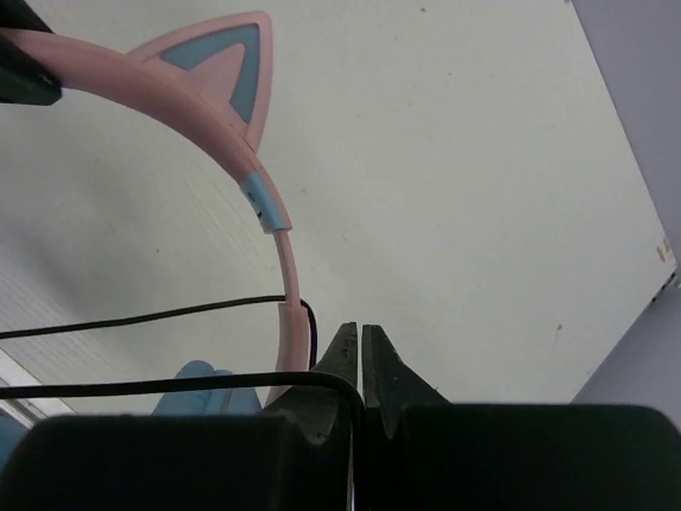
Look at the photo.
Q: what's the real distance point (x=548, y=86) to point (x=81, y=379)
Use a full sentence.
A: The real-world distance between point (x=548, y=86) and point (x=81, y=379) is approximately 58.9 centimeters.
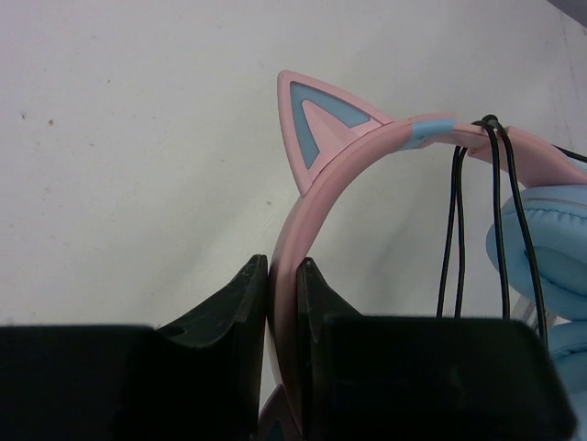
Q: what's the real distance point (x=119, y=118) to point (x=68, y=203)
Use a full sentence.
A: The real-world distance between point (x=119, y=118) and point (x=68, y=203) is approximately 9.8 centimeters.
